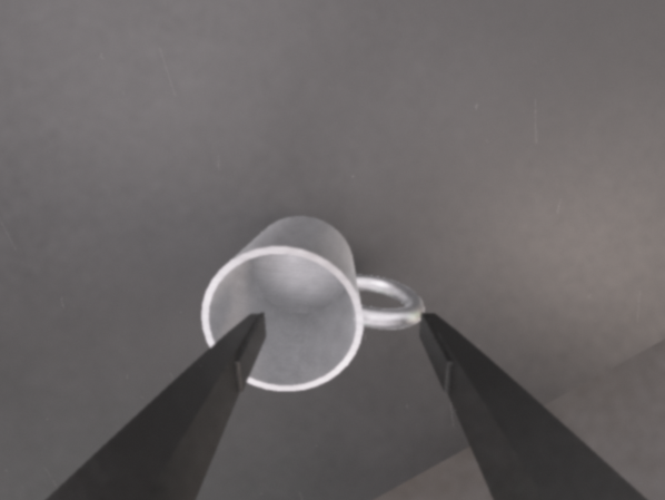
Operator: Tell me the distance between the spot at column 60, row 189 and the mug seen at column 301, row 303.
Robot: roughly 17.4 cm
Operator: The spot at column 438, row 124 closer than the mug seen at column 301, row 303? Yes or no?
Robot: Yes
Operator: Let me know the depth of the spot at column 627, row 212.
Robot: It's 19.0 cm away.
